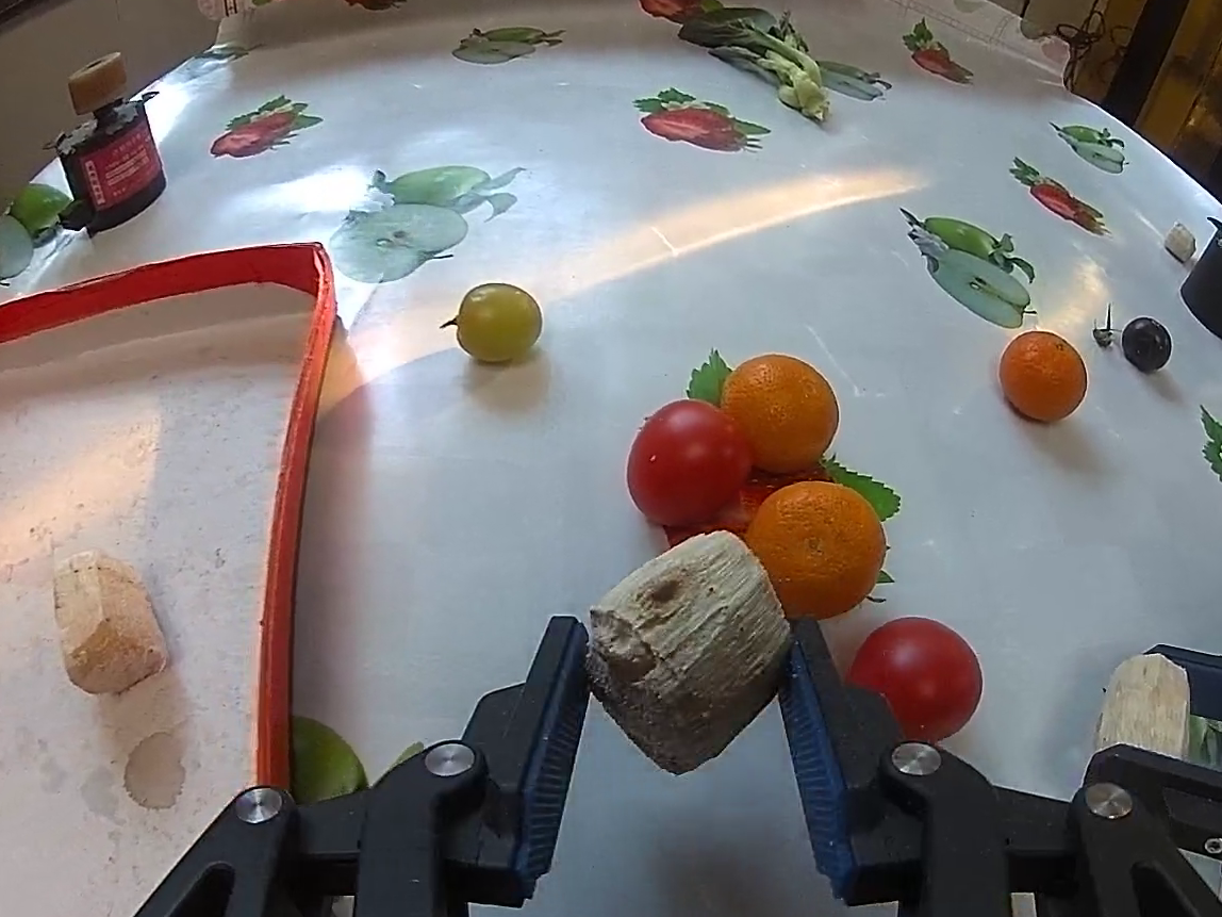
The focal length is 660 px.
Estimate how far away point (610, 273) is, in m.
0.246
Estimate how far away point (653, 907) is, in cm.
12.1
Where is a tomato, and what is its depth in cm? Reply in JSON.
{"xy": [917, 662], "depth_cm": 13.8}
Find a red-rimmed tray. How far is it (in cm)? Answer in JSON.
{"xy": [148, 297], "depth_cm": 18.3}
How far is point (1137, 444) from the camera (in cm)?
23.8
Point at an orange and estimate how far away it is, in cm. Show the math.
Pixel: (816, 538)
Opposite edges: (788, 486), (854, 606)
Span in pixels = √((854 − 788)² + (606 − 486)²) = 137 px
Real span ≈ 3.4 cm
Depth = focal length × real span ÷ span in pixels = 660 × 3.4 ÷ 137 = 16.4 cm
